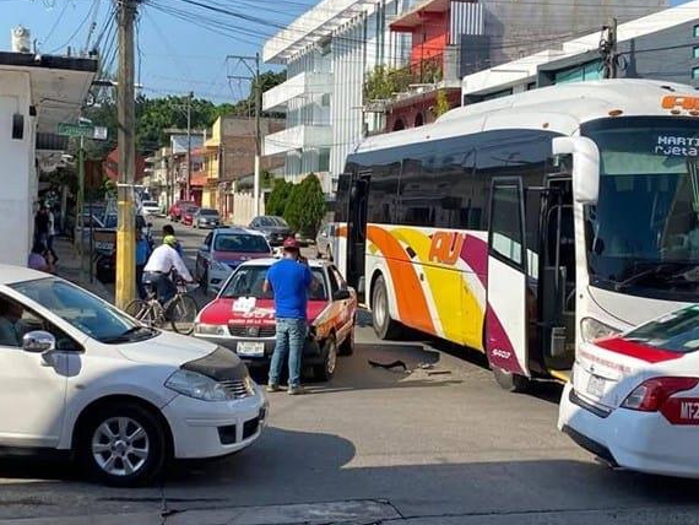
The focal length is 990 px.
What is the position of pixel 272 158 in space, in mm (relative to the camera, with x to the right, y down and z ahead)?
(-5708, -7721, 73873)

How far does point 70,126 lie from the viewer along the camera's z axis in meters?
20.3

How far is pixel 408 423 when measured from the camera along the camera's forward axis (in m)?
10.3

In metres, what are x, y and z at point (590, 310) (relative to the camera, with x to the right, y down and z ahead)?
(2.43, 0.49, 9.98)

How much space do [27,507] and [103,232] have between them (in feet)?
68.3

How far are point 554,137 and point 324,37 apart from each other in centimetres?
4909

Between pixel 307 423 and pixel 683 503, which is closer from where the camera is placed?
pixel 683 503

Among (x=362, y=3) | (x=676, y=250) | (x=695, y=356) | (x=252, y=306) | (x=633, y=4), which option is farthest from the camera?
(x=362, y=3)

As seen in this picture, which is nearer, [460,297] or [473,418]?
[473,418]

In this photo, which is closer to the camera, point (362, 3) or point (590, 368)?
point (590, 368)

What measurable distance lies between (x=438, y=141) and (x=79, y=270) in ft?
56.5

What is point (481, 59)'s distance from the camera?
40.4m

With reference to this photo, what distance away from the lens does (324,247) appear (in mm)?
33698

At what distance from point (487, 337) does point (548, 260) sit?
1.80 metres

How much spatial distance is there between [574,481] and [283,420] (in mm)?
3394

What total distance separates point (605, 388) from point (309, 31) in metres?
53.5

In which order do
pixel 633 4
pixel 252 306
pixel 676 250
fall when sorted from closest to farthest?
pixel 676 250 < pixel 252 306 < pixel 633 4

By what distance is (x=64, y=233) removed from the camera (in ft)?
167

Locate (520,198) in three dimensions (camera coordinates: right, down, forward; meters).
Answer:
(2.03, -0.76, 11.71)

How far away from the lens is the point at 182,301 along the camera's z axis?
1750cm

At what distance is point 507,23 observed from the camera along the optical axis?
4141cm

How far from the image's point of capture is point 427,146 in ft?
51.5

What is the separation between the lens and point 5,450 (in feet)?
24.7
